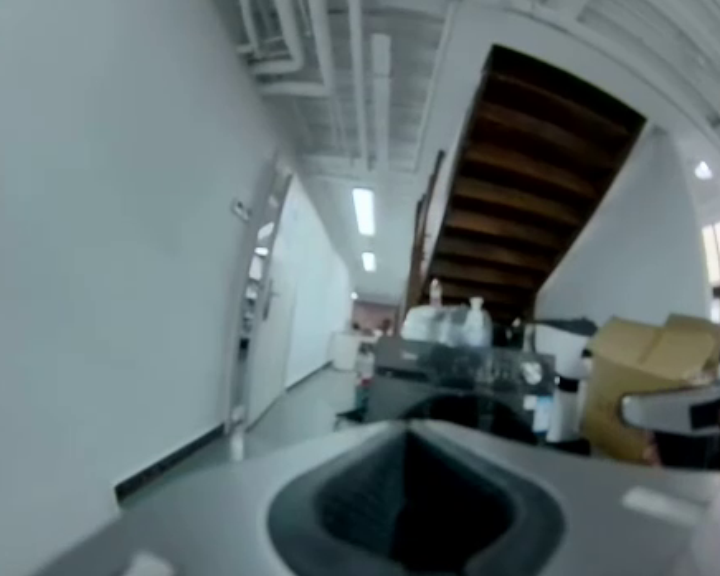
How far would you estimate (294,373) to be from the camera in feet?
9.38

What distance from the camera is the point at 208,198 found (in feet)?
4.10

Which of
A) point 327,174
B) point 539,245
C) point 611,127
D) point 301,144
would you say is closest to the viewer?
point 611,127

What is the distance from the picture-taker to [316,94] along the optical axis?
1.38 metres

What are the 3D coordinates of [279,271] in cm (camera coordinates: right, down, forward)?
(-66.3, -13.8, 205.9)

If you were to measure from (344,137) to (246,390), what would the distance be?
2142 mm

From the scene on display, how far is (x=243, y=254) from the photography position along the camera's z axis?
1682 mm

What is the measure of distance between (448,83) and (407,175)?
3.769ft

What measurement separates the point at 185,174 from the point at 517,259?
246.6 centimetres

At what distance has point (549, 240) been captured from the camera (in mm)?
1784

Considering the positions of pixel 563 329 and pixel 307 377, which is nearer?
pixel 563 329

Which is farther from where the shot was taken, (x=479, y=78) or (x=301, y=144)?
(x=301, y=144)

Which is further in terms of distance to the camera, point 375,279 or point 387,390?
point 375,279

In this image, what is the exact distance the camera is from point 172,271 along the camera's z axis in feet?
3.56

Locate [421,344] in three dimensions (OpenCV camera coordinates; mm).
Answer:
(179, 165, 699)

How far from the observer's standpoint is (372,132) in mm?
1891

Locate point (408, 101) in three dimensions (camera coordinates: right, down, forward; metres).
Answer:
(0.323, -1.443, 1.650)

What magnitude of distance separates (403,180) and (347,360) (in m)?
3.05

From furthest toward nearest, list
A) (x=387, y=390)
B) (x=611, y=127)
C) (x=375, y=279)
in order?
1. (x=375, y=279)
2. (x=611, y=127)
3. (x=387, y=390)

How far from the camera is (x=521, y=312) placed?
2.46m

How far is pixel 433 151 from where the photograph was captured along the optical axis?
1891 millimetres

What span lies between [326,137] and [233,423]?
96.05 inches

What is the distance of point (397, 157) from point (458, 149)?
92.3 centimetres
